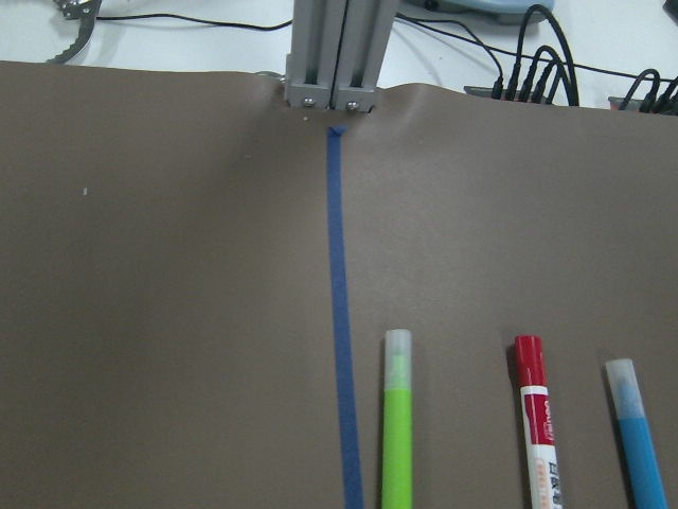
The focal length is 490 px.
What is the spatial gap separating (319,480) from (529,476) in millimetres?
116

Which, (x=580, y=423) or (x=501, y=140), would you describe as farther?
(x=501, y=140)

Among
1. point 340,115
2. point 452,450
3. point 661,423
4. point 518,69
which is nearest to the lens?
point 452,450

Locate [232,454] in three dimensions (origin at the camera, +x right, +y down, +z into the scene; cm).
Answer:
(-5.6, 10.4, 25.9)

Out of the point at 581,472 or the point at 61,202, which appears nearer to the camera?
the point at 581,472

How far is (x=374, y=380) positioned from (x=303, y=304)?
0.203ft

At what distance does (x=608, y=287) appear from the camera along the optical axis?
1.118 ft

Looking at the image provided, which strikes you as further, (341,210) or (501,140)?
(501,140)

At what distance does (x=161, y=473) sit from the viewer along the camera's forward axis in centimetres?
25.0

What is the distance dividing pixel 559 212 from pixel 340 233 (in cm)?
16.7

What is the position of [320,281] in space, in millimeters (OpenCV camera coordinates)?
(-12, 16, 311)

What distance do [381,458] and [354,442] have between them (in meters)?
0.02

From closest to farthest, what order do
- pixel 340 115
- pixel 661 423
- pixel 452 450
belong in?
1. pixel 452 450
2. pixel 661 423
3. pixel 340 115

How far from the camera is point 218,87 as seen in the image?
0.37m

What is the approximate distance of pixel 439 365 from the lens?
0.30m

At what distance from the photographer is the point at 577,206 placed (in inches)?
14.55

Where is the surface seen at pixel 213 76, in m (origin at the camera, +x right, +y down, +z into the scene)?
(-0.095, -0.136, 0.372)

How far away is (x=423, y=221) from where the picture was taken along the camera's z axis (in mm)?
343

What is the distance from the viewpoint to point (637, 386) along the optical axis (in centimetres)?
29.8

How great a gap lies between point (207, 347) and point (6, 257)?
131mm

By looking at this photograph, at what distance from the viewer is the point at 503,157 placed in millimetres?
380

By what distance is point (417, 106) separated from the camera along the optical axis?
0.39m

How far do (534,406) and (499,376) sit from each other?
0.03 m
